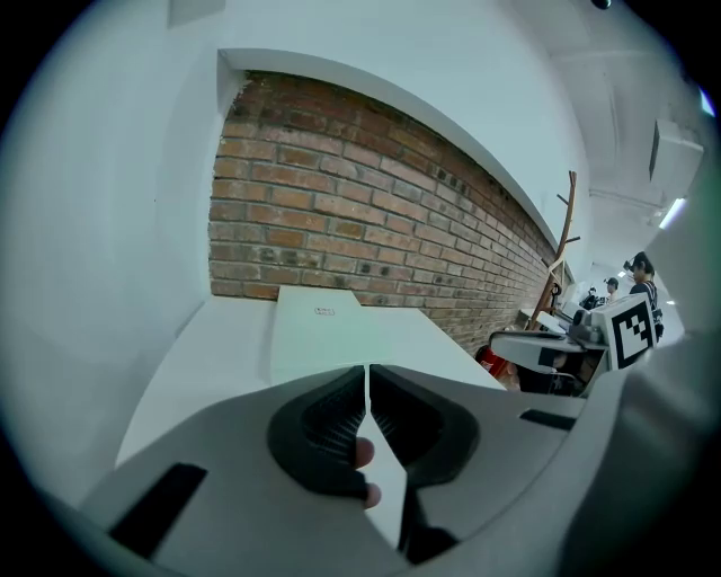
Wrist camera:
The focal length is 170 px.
The estimated depth of point (438, 138) from the camera is 48.2 centimeters.
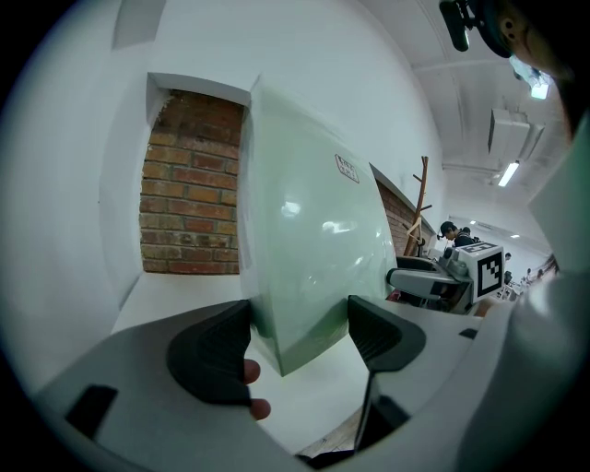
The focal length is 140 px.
The estimated depth of point (288, 265) from the camera is 7.6 centimeters.
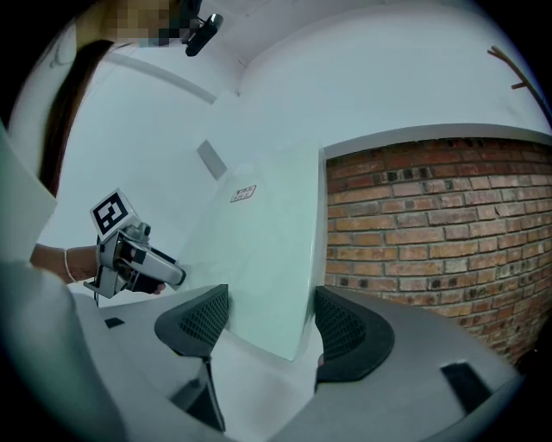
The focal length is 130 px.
The estimated depth of the panel at (267, 250) from the camera is 10.3 centimeters.
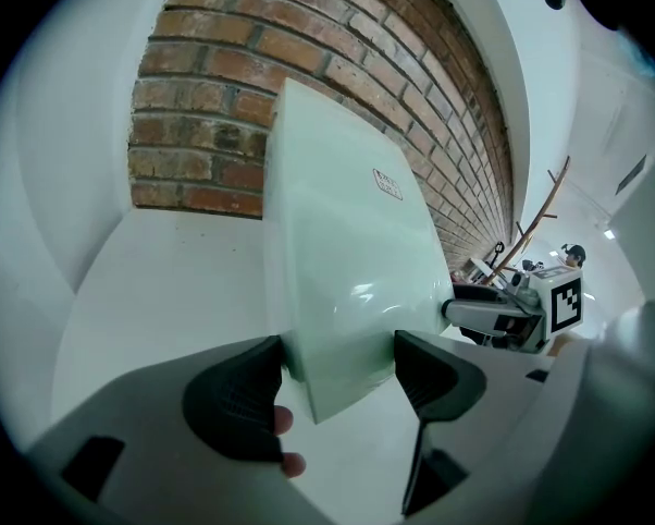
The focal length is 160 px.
The estimated depth of the sheet at (344, 254) from the camera is 8.7 centimeters.
